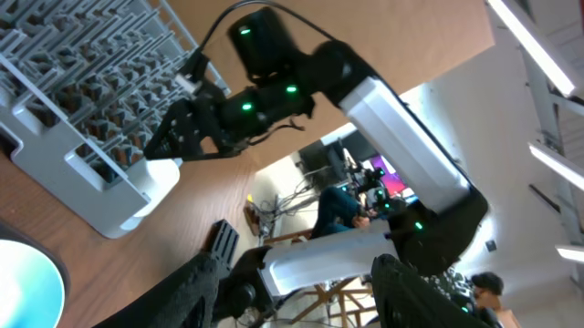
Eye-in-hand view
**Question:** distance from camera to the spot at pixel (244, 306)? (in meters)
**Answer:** 0.446

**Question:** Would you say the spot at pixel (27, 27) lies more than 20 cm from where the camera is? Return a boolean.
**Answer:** true

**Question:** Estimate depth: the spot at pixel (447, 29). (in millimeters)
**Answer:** 779

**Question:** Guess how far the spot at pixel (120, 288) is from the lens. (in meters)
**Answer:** 0.413

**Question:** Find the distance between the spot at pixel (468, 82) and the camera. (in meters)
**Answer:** 3.126

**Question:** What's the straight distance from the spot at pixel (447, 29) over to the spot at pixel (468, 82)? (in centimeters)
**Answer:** 280.5

